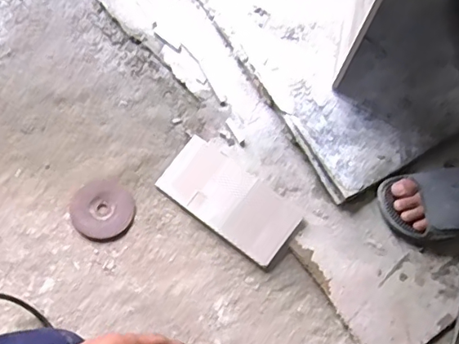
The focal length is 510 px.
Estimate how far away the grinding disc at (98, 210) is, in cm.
81.5
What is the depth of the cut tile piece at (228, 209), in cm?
81.8
